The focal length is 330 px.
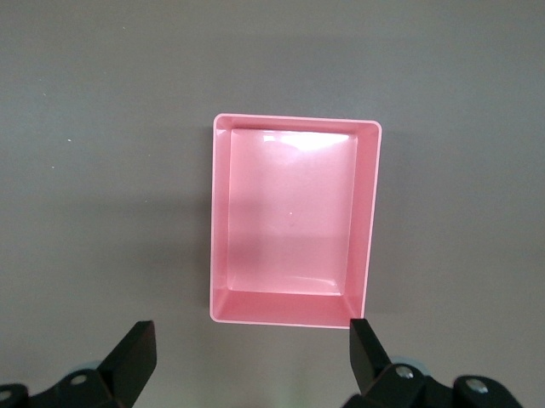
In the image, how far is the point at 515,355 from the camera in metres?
0.624

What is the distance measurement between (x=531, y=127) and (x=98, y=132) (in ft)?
2.460

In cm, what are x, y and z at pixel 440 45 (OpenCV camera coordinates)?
(27.6, -26.6, 54.2)

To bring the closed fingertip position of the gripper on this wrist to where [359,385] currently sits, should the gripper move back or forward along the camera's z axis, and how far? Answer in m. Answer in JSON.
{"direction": "back", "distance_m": 0.035}

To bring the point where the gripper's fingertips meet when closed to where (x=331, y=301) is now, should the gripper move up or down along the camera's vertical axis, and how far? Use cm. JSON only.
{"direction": "down", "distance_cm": 11.4}

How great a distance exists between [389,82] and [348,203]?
0.711 feet

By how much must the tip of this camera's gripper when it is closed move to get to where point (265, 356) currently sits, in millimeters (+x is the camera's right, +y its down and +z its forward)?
(-7, 232, 469)

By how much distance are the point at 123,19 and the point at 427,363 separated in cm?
83.1

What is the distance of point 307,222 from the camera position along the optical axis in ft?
1.938

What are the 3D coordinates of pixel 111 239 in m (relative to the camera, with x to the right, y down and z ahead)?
(-0.301, 0.063, 0.604)

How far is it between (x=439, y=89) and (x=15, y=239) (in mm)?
805

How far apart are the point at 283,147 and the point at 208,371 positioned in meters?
0.454

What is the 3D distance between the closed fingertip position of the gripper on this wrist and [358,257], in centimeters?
40.7

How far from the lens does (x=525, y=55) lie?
542 millimetres

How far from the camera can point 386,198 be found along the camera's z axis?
58.3 cm

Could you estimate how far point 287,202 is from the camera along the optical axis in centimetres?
58.6

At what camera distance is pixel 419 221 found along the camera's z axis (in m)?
0.588

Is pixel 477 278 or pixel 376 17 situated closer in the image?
pixel 376 17

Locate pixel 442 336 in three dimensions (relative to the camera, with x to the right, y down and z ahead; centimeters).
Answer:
(31.9, 24.9, 62.1)

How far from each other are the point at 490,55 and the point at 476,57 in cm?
2.4

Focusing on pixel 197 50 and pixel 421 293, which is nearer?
pixel 197 50

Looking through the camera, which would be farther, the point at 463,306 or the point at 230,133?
the point at 463,306

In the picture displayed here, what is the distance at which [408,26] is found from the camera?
0.539 metres

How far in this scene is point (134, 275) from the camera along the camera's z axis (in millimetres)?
613

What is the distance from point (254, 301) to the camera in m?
0.579
